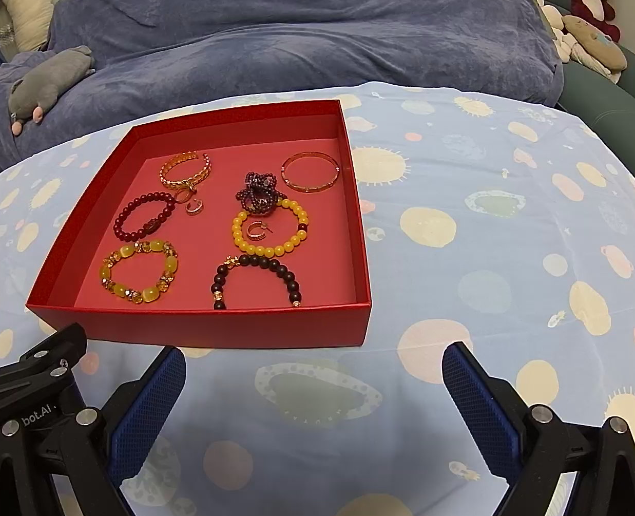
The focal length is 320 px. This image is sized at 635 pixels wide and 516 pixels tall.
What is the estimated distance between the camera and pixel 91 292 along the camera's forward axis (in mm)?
221

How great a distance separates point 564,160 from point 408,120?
0.22 m

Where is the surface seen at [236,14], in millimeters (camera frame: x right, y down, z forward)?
(-297, -909, 904)

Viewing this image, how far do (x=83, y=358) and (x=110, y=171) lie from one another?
0.19 m

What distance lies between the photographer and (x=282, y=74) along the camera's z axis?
75.1 centimetres

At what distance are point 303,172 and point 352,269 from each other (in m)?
0.12

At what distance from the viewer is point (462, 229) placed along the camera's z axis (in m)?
0.24

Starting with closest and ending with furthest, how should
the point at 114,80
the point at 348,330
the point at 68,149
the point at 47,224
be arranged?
the point at 348,330 → the point at 47,224 → the point at 68,149 → the point at 114,80

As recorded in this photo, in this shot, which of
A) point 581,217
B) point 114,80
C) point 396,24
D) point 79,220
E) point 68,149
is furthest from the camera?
point 396,24

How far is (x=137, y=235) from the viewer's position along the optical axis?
0.25 meters

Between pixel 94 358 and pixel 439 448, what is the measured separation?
239 mm

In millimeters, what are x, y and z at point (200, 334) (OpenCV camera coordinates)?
(-68, 44, 173)

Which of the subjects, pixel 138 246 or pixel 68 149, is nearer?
pixel 138 246

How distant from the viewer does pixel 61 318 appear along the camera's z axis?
165 millimetres

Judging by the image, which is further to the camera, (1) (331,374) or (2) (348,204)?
(2) (348,204)

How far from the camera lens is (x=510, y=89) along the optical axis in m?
0.79

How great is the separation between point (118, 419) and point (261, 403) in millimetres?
120

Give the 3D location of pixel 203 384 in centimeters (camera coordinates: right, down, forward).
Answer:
(-7.0, 7.8, 17.7)

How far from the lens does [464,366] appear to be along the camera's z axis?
0.09 m

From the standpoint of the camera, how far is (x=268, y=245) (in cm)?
24.3

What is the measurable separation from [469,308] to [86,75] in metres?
1.48

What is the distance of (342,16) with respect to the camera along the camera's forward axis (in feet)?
3.01

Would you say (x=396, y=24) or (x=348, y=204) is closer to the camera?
(x=348, y=204)
